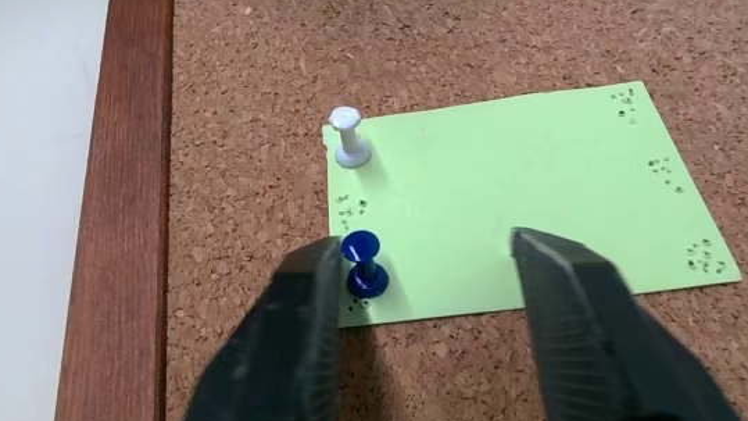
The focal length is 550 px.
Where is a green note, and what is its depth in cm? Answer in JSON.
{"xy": [582, 166], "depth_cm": 11.7}
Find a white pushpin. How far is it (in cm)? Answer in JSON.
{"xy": [353, 152], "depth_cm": 11.9}
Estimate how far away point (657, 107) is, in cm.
12.6
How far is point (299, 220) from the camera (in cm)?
11.4
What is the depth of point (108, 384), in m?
0.097
